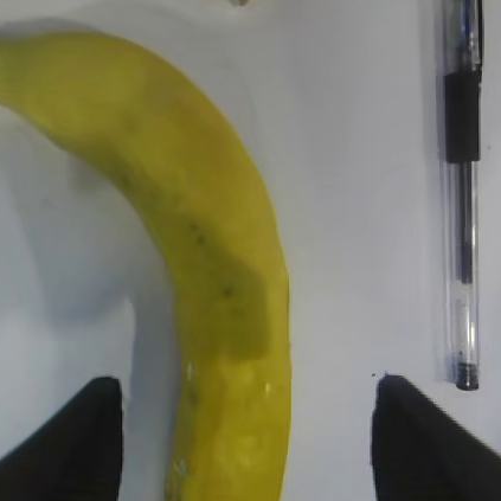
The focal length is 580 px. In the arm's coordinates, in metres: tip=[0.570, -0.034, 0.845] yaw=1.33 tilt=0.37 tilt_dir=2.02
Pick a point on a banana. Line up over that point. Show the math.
Banana: at (213, 271)
Going straight down, the gripper lands at: (211, 369)
Offset right in the picture ≈ 0.000 m
Offset up in the picture ≈ 0.026 m
Picture right, in the arm's axes = (cos(yaw), sin(yaw)) = (cos(1.33), sin(1.33)) = (0.238, 0.971)
Picture up, in the arm's axes = (-sin(yaw), cos(yaw)) = (-0.971, 0.238)
Move = offset right × picture right + offset up × picture up = 0.000 × (0.238, 0.971) + 0.026 × (-0.971, 0.238) = (-0.025, 0.006) m
Target = tip + move = (0.570, -0.034) + (-0.025, 0.006) = (0.545, -0.028) m
Length of the move = √((-0.025)² + 0.006²) = 0.026 m
Lined up to begin with (within 0.02 m)? 0.026 ≥ 0.02, so no
